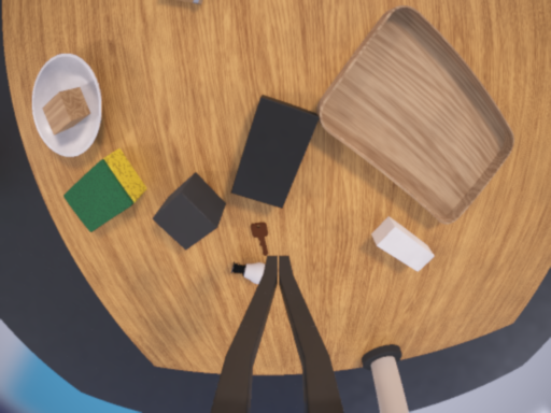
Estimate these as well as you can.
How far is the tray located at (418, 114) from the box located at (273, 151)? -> about 15.5 centimetres
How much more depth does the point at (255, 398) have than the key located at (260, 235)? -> about 185.0 centimetres
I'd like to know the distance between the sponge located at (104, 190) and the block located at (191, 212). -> about 10.5 centimetres
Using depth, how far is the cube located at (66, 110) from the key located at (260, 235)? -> about 26.2 centimetres
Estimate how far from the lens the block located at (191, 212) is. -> about 23.7 centimetres
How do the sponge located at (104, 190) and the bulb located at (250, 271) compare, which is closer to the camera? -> the sponge
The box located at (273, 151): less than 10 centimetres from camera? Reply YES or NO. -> NO
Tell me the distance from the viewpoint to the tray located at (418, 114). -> about 22.9 centimetres
